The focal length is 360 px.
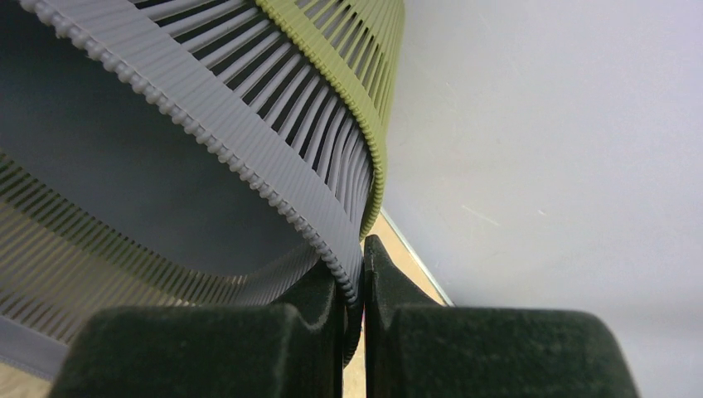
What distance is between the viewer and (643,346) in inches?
18.89

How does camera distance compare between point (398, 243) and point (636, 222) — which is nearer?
point (636, 222)

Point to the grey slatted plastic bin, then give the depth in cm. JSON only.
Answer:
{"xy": [208, 124], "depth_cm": 7.8}

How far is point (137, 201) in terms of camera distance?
9.31 inches

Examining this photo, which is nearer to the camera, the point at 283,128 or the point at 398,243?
the point at 283,128

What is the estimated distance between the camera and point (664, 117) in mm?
352

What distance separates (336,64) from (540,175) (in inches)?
15.78

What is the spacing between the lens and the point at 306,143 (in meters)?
0.10

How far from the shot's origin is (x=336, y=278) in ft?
0.31

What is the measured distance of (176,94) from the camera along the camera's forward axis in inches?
2.97

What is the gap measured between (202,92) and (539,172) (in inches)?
17.36

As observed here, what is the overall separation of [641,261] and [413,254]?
0.29 meters

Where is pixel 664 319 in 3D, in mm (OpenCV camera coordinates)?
(390, 147, 449)

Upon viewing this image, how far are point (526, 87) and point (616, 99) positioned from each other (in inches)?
3.45

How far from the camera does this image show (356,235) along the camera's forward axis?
107mm

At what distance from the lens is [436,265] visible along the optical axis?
593 mm

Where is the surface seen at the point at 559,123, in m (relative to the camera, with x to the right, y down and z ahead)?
(0.228, -0.090, 0.400)

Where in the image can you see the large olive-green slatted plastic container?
(348, 75)

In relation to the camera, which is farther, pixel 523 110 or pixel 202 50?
pixel 523 110
